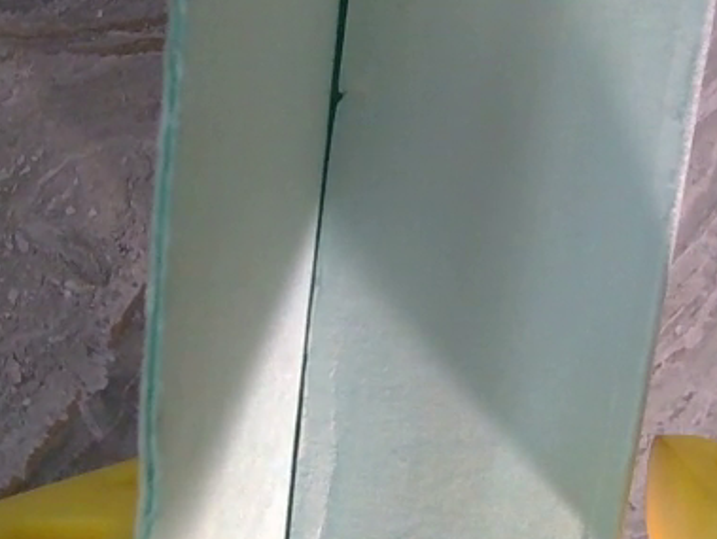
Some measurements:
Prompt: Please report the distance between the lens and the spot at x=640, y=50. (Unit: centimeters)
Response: About 7 centimeters from the camera.

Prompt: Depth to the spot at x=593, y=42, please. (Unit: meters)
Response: Maybe 0.07 meters.

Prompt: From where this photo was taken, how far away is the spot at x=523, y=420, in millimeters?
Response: Maybe 83 millimeters.

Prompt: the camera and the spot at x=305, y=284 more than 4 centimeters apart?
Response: Yep

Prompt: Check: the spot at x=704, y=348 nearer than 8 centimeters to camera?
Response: Nope

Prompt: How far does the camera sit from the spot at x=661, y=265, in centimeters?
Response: 8 centimeters.

